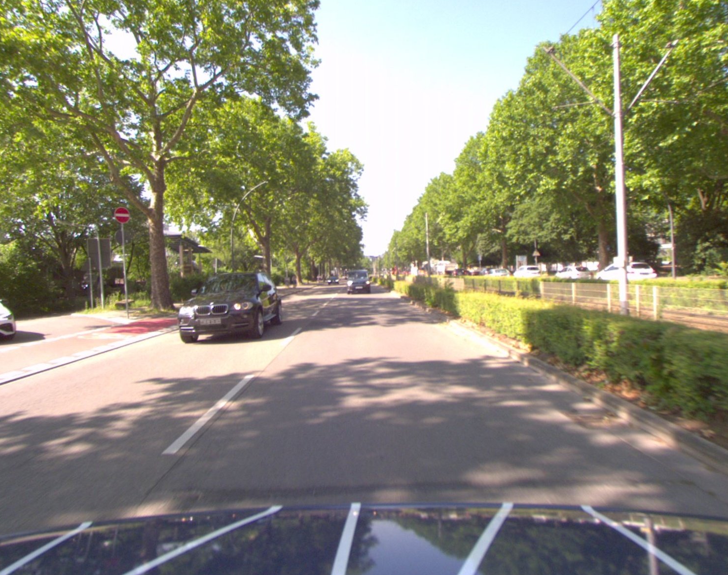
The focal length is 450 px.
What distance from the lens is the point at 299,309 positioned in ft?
71.3

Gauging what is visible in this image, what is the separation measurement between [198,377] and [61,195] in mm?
25567

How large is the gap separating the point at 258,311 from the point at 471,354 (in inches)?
211

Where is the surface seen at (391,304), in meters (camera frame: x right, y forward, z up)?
(1.38, 22.32, -0.83)

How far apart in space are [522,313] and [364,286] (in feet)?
87.3

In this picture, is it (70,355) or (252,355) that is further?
(70,355)

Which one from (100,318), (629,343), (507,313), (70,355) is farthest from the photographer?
(100,318)

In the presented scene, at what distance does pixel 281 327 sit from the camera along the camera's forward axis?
14119 millimetres

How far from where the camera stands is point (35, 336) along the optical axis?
13656 millimetres

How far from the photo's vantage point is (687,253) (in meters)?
34.7

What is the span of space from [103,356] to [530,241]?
6125cm

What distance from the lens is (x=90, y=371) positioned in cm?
886

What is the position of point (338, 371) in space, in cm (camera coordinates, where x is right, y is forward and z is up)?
(-43, 777, -143)

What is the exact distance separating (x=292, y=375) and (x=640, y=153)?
34.7m

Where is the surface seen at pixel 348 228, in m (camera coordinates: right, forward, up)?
(-2.48, 72.85, 9.73)

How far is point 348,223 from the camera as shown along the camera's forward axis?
7429 centimetres

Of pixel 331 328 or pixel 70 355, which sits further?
pixel 331 328

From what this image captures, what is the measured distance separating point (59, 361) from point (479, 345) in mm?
9118

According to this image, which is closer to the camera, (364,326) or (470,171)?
(364,326)

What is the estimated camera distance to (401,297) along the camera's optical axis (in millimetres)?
27949

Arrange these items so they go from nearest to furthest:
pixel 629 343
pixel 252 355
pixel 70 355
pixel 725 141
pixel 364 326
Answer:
pixel 629 343
pixel 252 355
pixel 70 355
pixel 364 326
pixel 725 141

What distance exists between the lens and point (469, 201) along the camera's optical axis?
215 feet

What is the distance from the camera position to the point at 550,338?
6.75m
